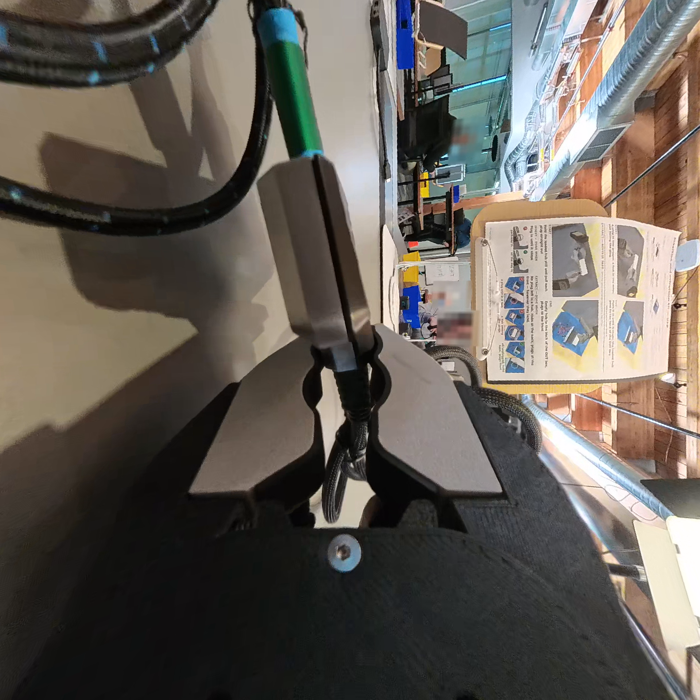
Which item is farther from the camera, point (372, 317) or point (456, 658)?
point (372, 317)

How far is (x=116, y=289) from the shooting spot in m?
0.084

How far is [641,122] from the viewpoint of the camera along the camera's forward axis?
3.617 m

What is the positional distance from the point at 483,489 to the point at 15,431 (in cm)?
10.3

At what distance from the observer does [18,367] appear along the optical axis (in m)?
0.064

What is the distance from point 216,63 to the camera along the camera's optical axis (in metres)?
0.122

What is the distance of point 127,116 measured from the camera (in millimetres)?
88

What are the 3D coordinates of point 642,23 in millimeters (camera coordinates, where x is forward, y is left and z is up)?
(2510, -2497, 2790)

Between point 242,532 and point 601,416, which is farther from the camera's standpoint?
point 601,416

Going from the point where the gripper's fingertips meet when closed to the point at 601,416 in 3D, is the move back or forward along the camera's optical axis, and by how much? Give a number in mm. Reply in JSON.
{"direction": "forward", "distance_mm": 4653}

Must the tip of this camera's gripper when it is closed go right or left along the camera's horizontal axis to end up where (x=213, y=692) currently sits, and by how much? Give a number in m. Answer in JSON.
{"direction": "left", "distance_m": 0.016}

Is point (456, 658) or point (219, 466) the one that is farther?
point (219, 466)

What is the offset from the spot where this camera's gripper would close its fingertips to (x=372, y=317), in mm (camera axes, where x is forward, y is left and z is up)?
(249, -31, 35)

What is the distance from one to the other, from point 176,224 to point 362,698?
0.107 metres

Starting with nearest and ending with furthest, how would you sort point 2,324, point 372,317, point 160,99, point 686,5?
point 2,324
point 160,99
point 372,317
point 686,5

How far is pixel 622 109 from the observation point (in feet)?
10.089

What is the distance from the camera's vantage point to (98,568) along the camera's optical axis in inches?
2.02

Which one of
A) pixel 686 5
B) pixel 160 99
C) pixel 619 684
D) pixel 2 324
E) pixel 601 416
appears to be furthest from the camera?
pixel 601 416

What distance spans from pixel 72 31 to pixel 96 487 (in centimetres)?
10.0

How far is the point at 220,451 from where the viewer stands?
72 millimetres

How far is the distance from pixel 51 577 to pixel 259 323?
0.108 m

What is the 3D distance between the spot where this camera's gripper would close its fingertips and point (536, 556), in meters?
0.108

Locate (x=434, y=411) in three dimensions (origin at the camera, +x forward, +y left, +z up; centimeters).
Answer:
(8.3, -2.4, -1.7)

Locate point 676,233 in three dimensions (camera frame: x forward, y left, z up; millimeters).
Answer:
(581, -645, 231)

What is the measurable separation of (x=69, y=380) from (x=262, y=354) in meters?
0.083

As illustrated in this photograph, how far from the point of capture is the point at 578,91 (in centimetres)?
443.0

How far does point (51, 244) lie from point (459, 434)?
110 millimetres
